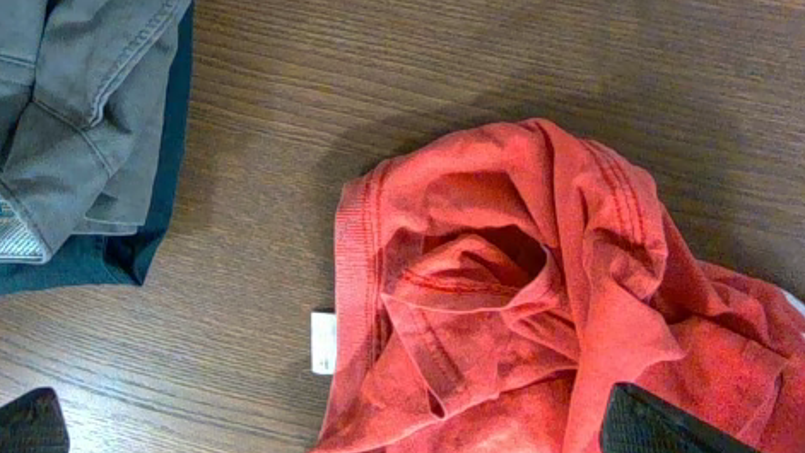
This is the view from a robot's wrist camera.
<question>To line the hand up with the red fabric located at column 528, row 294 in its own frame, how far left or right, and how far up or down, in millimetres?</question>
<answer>84 mm right / 65 mm down</answer>
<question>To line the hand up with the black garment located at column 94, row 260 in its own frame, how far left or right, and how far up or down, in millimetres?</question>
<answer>111 mm left / 56 mm down</answer>
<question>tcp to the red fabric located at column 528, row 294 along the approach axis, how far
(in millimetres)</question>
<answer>134 mm</answer>
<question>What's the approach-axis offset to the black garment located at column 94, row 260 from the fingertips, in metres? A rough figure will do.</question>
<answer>0.15 m</answer>
